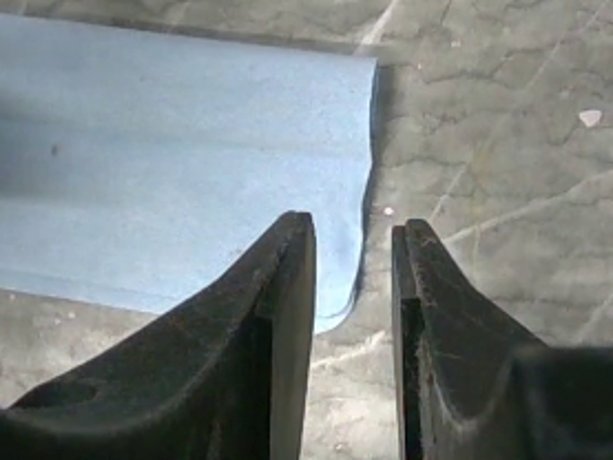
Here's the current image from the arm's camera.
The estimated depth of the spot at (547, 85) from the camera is 18.0 cm.
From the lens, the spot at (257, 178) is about 19.9 cm away.
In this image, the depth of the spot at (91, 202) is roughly 21.1 cm.
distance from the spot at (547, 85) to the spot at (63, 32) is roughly 11.3 cm
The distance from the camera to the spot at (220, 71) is 19.7 cm.
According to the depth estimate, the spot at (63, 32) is 20.6 cm from the camera.
